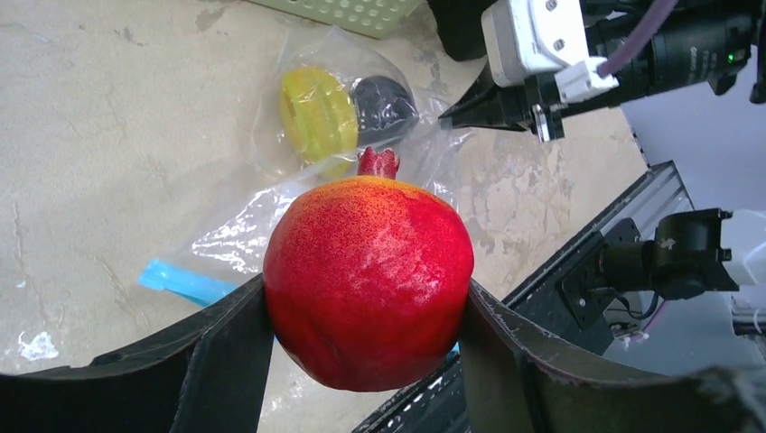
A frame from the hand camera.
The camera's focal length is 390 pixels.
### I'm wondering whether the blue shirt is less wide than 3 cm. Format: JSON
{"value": null}

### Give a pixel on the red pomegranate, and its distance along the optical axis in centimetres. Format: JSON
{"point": [368, 280], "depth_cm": 10.6}

